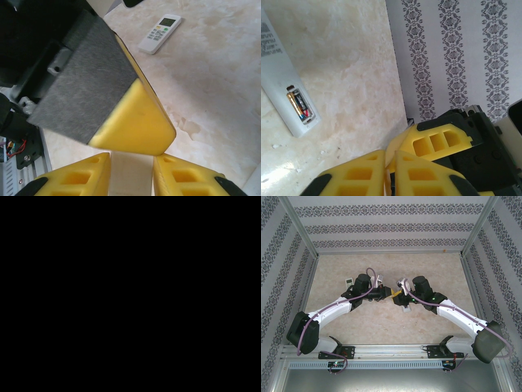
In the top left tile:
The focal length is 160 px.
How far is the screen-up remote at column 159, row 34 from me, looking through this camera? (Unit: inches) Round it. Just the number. 16
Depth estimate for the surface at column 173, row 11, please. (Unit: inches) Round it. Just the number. 18
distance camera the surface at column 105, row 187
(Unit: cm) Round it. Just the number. 8
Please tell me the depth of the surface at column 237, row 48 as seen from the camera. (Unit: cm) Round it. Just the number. 32
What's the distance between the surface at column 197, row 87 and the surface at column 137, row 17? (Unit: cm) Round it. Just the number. 32
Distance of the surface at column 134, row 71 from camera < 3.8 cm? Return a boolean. false
